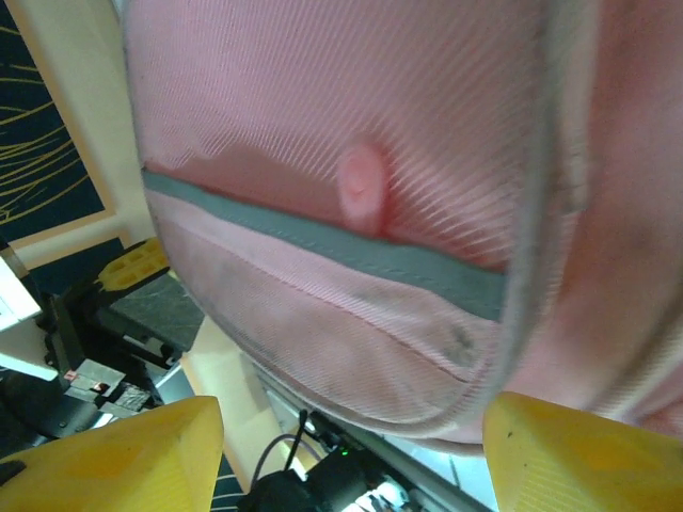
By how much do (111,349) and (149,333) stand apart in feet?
0.07

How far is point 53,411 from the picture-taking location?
0.22 metres

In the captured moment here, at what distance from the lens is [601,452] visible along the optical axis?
2.58 inches

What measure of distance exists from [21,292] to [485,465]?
31.6 centimetres

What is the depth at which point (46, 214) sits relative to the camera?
1.890 feet

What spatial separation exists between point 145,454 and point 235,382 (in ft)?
2.43

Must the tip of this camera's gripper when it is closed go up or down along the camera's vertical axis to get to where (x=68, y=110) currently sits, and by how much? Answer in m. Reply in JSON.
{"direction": "up", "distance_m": 0.241}

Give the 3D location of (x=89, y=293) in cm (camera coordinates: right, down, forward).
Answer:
(-13.8, 1.8, 22.9)

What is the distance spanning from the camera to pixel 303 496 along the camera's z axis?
465 millimetres

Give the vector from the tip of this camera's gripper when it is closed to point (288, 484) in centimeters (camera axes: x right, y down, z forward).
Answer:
(-6.1, 21.9, 38.0)

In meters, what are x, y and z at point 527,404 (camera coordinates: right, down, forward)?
(0.036, 0.028, 0.081)

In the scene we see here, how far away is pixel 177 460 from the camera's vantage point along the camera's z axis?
0.237 ft

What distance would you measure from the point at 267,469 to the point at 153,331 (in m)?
0.54

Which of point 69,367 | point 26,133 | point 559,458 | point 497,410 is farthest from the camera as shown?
point 26,133

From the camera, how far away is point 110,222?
2.038 ft

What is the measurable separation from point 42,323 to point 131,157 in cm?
47.5

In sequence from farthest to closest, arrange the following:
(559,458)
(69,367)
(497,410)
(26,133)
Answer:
(26,133) → (69,367) → (497,410) → (559,458)

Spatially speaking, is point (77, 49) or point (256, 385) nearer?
point (77, 49)

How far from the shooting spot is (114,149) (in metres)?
0.61

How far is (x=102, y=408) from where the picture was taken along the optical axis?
212 millimetres

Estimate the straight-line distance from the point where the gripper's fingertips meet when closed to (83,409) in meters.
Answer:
0.20

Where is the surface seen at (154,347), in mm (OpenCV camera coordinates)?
(-106, 49, 239)

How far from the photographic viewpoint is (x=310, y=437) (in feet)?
1.93

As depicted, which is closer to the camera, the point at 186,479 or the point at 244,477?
the point at 186,479

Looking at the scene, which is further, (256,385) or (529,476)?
(256,385)

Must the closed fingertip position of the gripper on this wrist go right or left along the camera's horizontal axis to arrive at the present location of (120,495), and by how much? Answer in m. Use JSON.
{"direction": "left", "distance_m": 0.032}

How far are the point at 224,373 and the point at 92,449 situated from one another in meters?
0.72
